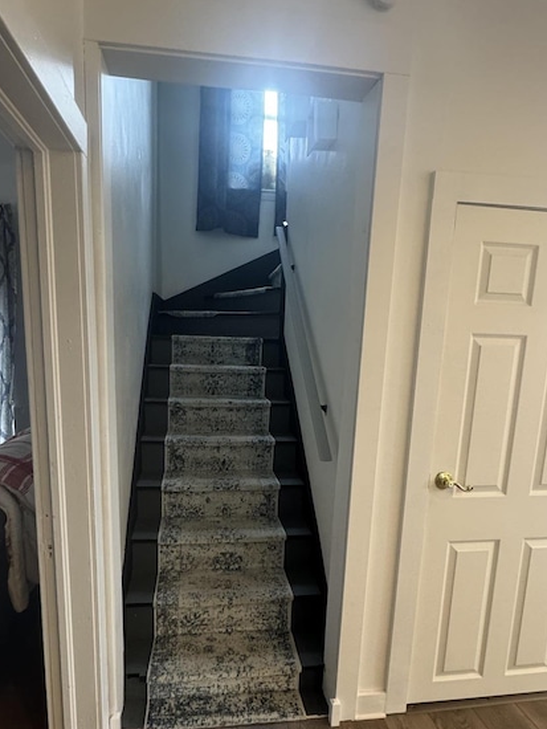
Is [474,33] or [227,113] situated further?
[227,113]

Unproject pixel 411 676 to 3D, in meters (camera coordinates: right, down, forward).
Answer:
(0.55, 1.25, 1.91)

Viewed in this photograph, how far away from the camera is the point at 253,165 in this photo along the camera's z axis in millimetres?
4410

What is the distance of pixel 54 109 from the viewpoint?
1131mm

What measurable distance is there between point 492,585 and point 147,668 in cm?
144

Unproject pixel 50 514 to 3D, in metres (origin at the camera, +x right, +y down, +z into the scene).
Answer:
(-0.68, 0.46, 1.46)

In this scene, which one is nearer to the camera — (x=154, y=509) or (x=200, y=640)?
(x=200, y=640)

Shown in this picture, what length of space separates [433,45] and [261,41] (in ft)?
1.82

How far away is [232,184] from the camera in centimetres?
436

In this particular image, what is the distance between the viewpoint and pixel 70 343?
1425 millimetres

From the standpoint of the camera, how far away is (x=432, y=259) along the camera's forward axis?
1727 mm

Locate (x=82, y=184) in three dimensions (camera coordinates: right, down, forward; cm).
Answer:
(-53, -49, 142)

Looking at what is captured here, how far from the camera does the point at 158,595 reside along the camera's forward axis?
2109mm

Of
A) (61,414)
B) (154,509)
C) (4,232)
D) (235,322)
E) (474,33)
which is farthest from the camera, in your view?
(235,322)

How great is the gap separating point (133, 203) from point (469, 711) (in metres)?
2.69

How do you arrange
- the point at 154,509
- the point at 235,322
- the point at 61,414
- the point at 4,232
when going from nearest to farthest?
the point at 61,414 → the point at 154,509 → the point at 4,232 → the point at 235,322

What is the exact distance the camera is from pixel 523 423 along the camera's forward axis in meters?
1.90

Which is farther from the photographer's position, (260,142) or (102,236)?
(260,142)

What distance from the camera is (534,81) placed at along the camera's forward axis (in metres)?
1.78

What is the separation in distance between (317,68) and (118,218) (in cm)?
86

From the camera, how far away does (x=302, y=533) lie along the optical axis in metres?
2.39

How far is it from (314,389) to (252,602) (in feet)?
3.52

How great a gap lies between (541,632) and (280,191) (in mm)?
3705
